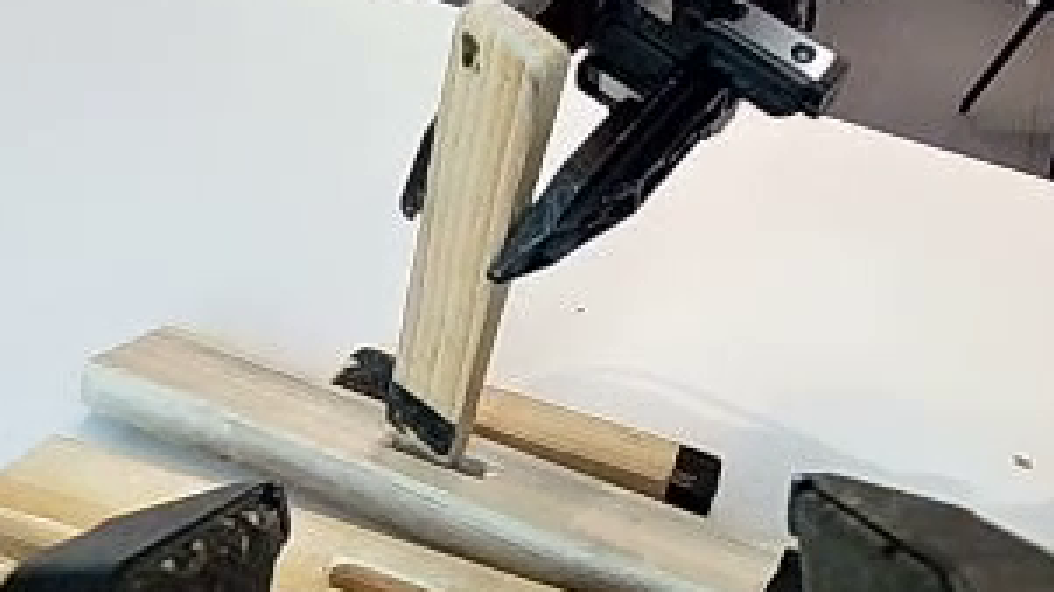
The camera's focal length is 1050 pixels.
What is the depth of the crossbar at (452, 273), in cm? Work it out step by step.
Physical size: about 11.9 cm
Endpoints: (407, 446), (521, 13)
Size in pixels = sqrt((521 - 407)^2 + (446 - 13)^2) = 448 px
Distance from the camera = focal length * physical size / size in pixels = 1050 * 11.9 / 448 = 27.9 cm
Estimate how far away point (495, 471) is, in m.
0.305
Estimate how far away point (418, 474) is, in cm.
29.9
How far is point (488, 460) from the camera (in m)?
0.309
